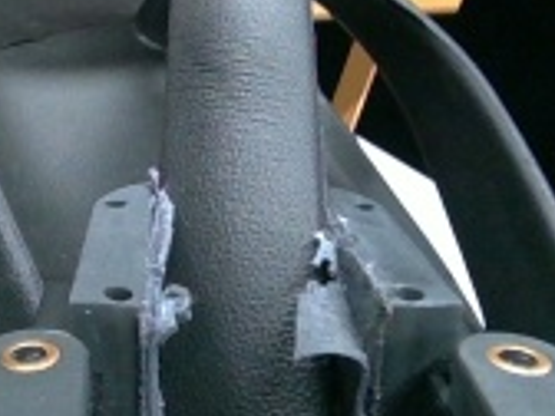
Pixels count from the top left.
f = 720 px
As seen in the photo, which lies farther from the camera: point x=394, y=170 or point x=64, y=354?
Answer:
point x=394, y=170
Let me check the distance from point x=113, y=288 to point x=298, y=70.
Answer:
approximately 6.2 cm
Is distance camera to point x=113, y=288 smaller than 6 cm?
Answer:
no
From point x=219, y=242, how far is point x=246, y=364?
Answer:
approximately 1.7 cm
